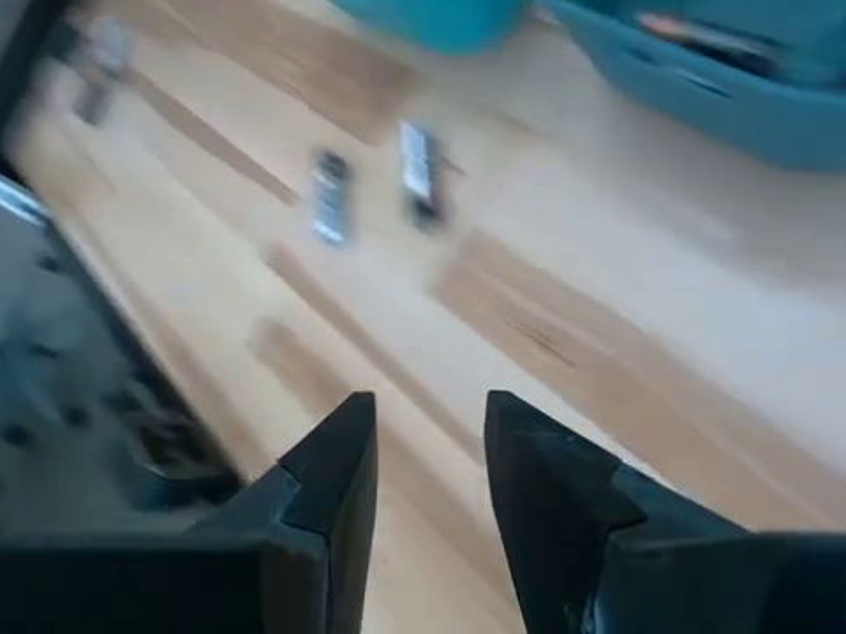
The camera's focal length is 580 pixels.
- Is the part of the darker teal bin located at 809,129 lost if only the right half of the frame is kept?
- No.
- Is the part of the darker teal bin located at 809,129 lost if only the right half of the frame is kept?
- No.
